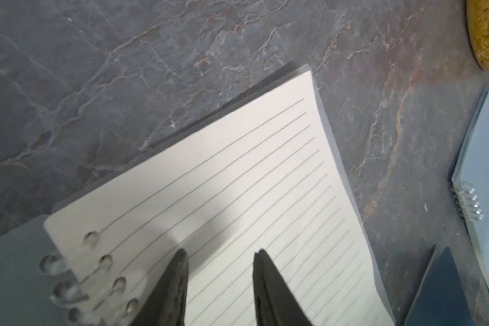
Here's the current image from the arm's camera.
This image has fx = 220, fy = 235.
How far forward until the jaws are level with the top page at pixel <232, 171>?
0.029 metres

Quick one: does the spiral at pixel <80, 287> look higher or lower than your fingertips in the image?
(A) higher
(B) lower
B

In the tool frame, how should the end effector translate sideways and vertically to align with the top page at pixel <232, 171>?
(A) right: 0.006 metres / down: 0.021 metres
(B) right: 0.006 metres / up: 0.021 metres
B

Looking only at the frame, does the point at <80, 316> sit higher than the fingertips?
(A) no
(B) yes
A

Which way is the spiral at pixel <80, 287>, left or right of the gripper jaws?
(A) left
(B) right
A

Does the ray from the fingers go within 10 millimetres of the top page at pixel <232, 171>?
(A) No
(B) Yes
A

